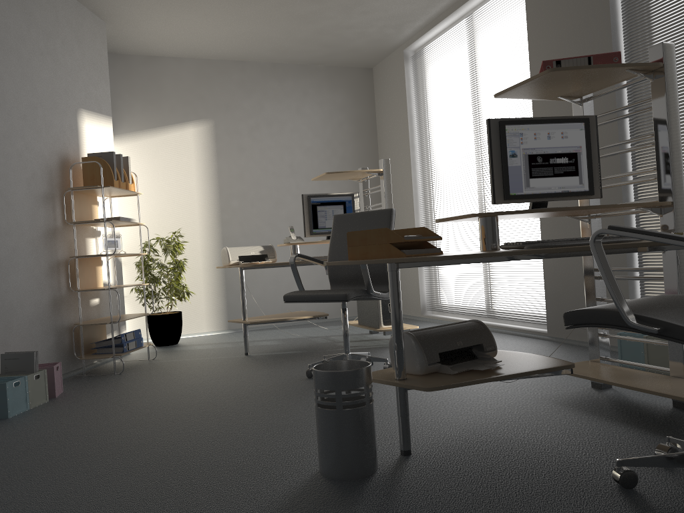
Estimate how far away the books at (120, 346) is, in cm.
462.2
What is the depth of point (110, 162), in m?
4.567
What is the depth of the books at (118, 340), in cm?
462.3
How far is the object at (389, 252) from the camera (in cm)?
237.2
